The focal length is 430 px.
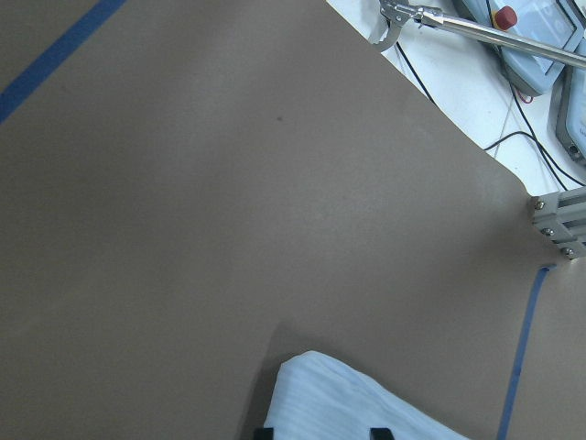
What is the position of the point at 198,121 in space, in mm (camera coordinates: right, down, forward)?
(-58, -62, 261)

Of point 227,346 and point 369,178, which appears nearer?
point 227,346

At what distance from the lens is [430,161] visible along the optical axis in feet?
1.158

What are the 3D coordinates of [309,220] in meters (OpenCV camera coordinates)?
(0.011, -0.001, 0.284)

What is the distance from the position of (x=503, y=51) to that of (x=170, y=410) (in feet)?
1.990

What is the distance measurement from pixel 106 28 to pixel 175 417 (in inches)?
8.61

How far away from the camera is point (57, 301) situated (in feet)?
0.671

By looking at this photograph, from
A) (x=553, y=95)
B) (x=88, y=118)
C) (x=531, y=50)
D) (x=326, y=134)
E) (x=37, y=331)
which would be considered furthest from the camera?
(x=553, y=95)

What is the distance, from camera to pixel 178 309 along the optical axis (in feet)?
0.758

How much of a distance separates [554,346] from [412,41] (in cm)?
38.3

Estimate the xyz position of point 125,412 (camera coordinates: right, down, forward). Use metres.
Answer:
(-0.082, 0.094, 0.209)

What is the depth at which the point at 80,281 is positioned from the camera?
0.211 meters

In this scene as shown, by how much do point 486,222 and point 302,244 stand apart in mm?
187

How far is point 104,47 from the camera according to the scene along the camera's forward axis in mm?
243

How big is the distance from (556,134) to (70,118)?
0.686 m

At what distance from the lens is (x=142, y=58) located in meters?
0.252

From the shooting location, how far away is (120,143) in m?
0.236

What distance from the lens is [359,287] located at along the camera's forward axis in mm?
292

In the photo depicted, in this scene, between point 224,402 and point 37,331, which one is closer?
point 37,331

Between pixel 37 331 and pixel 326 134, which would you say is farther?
pixel 326 134

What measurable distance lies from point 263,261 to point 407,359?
0.419ft

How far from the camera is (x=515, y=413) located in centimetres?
33.9

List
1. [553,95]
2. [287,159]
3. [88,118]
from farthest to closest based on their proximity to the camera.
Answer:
1. [553,95]
2. [287,159]
3. [88,118]
